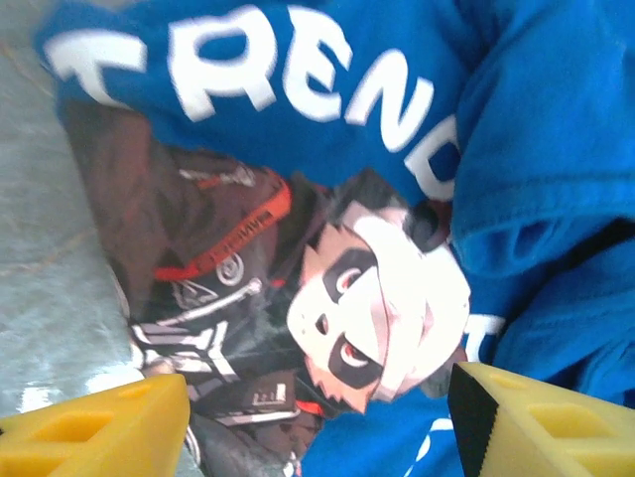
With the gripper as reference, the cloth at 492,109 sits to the right.
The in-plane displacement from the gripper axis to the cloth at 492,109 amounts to 54 mm to the right and 56 mm up.
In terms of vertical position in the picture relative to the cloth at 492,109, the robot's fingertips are further down.
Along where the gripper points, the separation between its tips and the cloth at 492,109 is 58 mm.
